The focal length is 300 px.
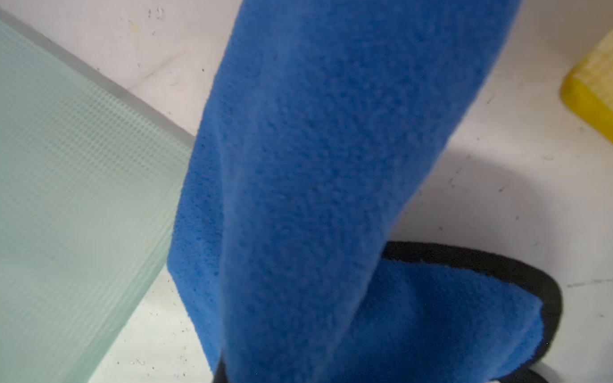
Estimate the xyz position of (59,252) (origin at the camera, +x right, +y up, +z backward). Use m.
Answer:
(-0.185, -0.043, -0.201)

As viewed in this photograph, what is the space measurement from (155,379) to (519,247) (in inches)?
10.58

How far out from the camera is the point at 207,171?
12.9cm

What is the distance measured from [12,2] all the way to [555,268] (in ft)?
1.07

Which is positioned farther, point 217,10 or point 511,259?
point 511,259

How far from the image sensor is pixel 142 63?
15.2cm

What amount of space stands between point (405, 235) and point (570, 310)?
83 mm

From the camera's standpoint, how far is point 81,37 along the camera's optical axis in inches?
5.87

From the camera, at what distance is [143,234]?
0.19 m

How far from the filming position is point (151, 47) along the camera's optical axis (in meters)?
0.15

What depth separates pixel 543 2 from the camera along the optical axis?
0.13 meters

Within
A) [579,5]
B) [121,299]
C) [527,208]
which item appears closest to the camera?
[579,5]

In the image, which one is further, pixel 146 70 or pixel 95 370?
pixel 95 370

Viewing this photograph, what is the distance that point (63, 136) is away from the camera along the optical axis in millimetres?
170

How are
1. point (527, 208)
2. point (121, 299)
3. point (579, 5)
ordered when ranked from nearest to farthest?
point (579, 5) < point (527, 208) < point (121, 299)

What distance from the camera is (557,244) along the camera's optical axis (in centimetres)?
16.7

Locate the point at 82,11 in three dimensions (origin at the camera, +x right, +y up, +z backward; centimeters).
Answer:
(-12.7, 9.6, -14.4)

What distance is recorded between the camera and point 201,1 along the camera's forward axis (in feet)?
0.46

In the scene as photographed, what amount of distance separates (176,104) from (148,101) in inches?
0.71

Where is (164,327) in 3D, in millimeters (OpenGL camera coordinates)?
(-108, -95, -221)

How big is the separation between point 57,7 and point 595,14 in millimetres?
256

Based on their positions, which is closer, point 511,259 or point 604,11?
point 604,11

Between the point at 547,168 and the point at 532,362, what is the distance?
93mm
